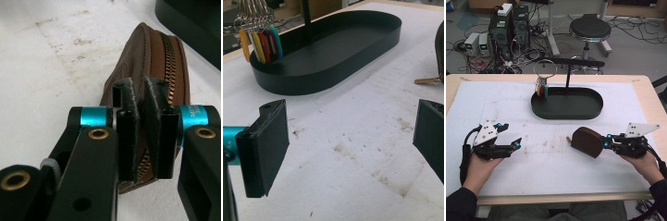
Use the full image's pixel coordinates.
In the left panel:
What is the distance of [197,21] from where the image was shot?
310 millimetres

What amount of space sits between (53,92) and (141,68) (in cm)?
12.0

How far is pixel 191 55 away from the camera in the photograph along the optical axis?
0.260m

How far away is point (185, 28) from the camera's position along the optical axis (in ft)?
0.873

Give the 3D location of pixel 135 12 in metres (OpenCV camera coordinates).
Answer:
(0.035, -0.139, 0.330)

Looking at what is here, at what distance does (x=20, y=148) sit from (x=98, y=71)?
0.356 ft

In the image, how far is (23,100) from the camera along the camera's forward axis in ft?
0.723

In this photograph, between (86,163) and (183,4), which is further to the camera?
(183,4)

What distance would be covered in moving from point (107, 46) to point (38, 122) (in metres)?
0.125

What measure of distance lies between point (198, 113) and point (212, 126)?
0.012 metres

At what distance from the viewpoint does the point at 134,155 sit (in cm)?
8.9

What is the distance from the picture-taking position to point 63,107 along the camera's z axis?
214 mm

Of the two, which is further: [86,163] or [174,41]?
[174,41]

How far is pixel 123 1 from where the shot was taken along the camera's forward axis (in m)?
0.352

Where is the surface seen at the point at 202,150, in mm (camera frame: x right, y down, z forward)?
(26, 11, 66)

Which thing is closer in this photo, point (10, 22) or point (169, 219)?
point (169, 219)

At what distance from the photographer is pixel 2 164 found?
6.98 inches
